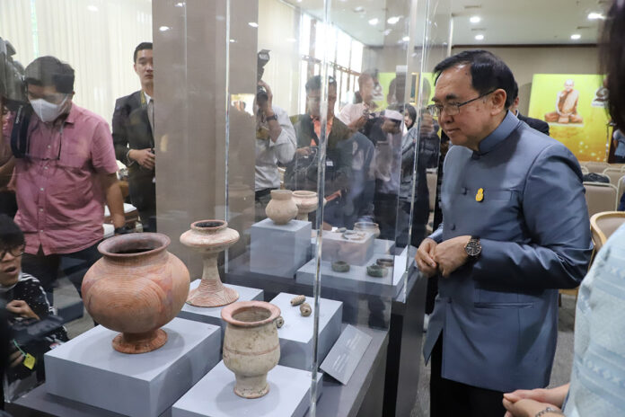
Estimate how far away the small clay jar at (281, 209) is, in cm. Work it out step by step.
Opposite edges: (281, 189), (281, 224)
Actual size ≈ 13.4 cm
Size in the image = 224 − 189 = 35 px
Focal length ≈ 440 px
Depth = focal length × actual size ÷ size in the image = 440 × 13.4 ÷ 35 = 168.5 cm
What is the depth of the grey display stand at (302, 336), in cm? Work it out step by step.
Opposite edges: (308, 296), (308, 371)
Actual size ≈ 22.4 cm
Size in the image = 371 − 296 = 75 px
Depth = focal length × actual size ÷ size in the image = 440 × 22.4 ÷ 75 = 131.4 cm
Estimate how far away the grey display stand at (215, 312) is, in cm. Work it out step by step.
Opposite edges: (190, 287), (263, 299)
Actual size ≈ 24.4 cm
Size in the image = √((263 − 190)² + (299 − 287)²) = 74 px
Depth = focal length × actual size ÷ size in the image = 440 × 24.4 ÷ 74 = 145.1 cm
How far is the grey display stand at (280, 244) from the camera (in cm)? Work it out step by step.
Opposite edges: (249, 248), (311, 248)
Actual size ≈ 23.2 cm
Size in the image = 311 − 249 = 62 px
Depth = focal length × actual size ÷ size in the image = 440 × 23.2 ÷ 62 = 164.6 cm
